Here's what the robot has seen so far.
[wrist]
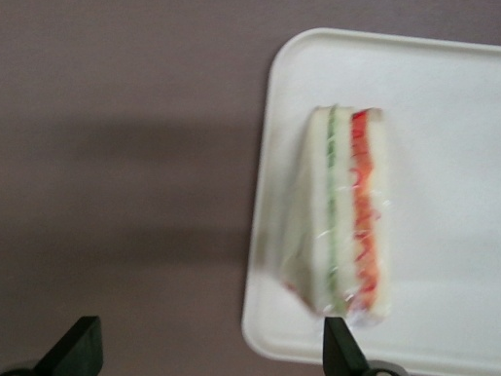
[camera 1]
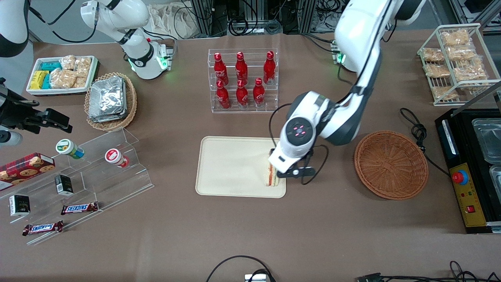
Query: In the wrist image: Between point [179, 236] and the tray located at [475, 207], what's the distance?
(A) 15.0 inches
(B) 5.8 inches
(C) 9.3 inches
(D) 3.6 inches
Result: C
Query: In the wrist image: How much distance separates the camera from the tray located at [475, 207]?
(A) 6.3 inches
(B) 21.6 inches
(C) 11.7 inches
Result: C
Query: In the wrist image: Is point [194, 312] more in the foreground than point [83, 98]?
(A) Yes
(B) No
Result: B
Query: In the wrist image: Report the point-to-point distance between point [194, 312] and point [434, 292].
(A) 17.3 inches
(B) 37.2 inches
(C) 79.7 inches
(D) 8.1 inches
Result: D
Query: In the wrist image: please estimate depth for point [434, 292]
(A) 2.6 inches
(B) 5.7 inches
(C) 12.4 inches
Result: C
